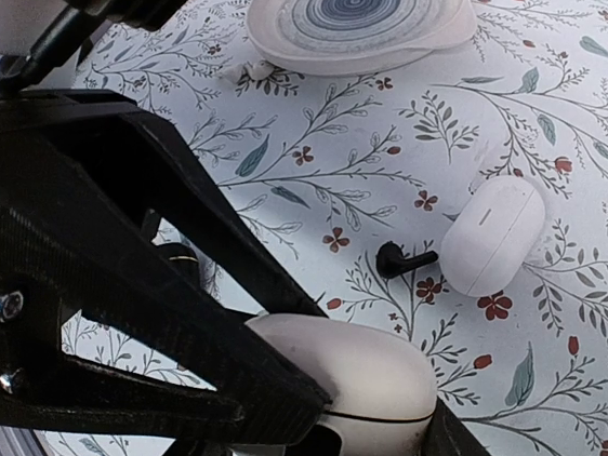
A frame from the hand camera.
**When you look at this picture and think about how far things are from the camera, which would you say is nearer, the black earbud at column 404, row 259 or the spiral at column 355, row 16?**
the black earbud

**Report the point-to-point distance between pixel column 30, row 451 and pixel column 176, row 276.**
33.4cm

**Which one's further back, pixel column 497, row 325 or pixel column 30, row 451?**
pixel column 30, row 451

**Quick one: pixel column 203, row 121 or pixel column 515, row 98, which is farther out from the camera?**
pixel column 203, row 121

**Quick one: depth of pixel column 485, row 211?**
16.0cm

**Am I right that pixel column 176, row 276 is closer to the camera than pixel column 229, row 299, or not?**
yep

